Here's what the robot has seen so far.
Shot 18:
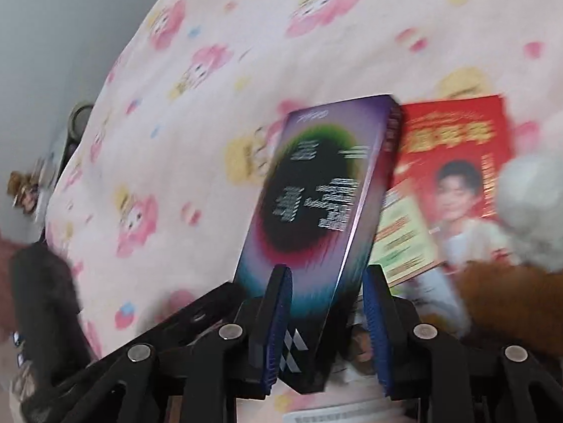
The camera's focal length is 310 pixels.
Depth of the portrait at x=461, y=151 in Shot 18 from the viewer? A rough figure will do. Roughly 16 cm from the viewpoint.
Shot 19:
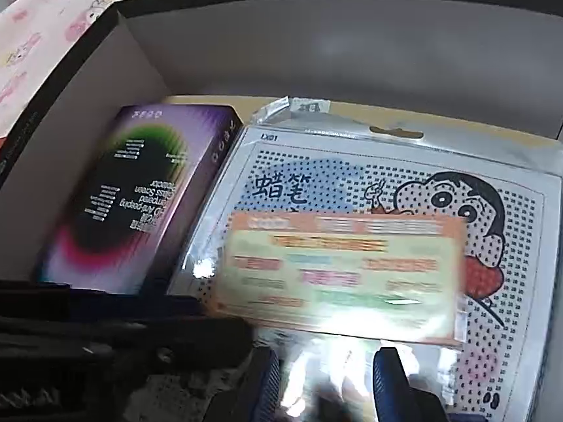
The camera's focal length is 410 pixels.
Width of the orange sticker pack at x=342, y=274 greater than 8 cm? no
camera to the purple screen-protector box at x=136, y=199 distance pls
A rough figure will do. 21 cm, roughly.
